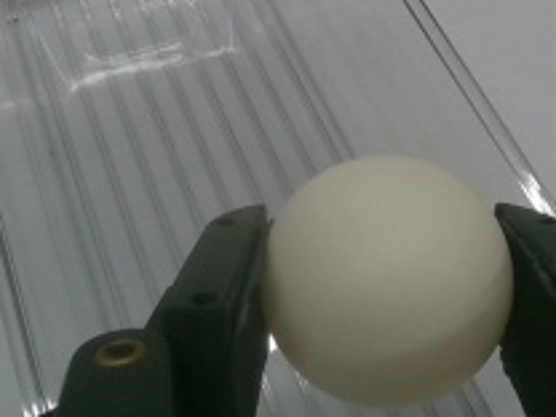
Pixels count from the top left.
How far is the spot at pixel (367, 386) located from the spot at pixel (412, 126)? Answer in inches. 5.2in
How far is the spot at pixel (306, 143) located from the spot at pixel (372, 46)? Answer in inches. 1.9in
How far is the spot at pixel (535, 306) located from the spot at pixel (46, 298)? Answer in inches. 5.4in
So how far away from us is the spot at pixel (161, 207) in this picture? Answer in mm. 184mm
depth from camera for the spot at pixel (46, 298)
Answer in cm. 17.1cm
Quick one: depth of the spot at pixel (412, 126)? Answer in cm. 19.8cm
